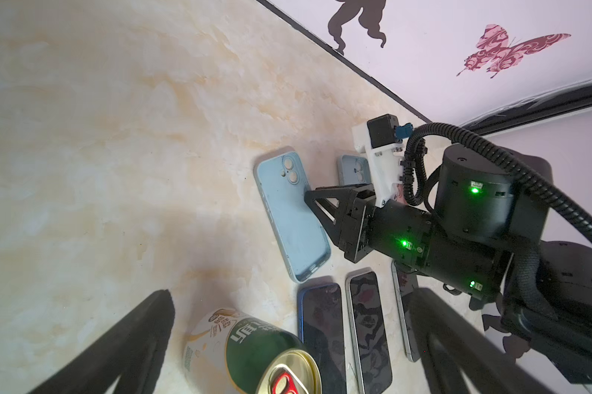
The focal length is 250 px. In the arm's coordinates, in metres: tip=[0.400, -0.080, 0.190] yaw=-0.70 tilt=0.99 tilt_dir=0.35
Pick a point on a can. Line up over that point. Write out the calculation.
Can: pixel (242, 355)
Spot straight below the gripper: (168, 280)
Error right in the image ≈ 0.029 m
Error up in the image ≈ -0.039 m
Image right, in the arm's axes = (cos(yaw), sin(yaw)) = (cos(-0.70), sin(-0.70)) = (0.765, -0.644)
Image up, in the arm's axes = (-sin(yaw), cos(yaw)) = (0.644, 0.765)
Move = error right * image right + error up * image up = 0.029 * (0.765, -0.644) + (-0.039) * (0.644, 0.765) = (-0.003, -0.049) m
Target = tip + move = (0.400, -0.080) + (-0.003, -0.049) = (0.397, -0.129) m
Distance to move = sqrt((-0.003)^2 + (-0.049)^2) = 0.049 m
Lined up already (within 0.02 m)? 0.049 >= 0.02, so no
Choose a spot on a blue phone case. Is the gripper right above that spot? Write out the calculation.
Blue phone case: pixel (282, 183)
Spot straight below the gripper: (168, 280)
Error right in the image ≈ 0.125 m
Error up in the image ≈ 0.104 m
Image right, in the arm's axes = (cos(yaw), sin(yaw)) = (cos(-0.70), sin(-0.70)) = (0.765, -0.644)
Image up, in the arm's axes = (-sin(yaw), cos(yaw)) = (0.644, 0.765)
Move = error right * image right + error up * image up = 0.125 * (0.765, -0.644) + 0.104 * (0.644, 0.765) = (0.163, -0.001) m
Target = tip + move = (0.400, -0.080) + (0.163, -0.001) = (0.563, -0.081) m
Distance to move = sqrt(0.163^2 + (-0.001)^2) = 0.163 m
Lined up (within 0.02 m)? 0.163 >= 0.02, so no
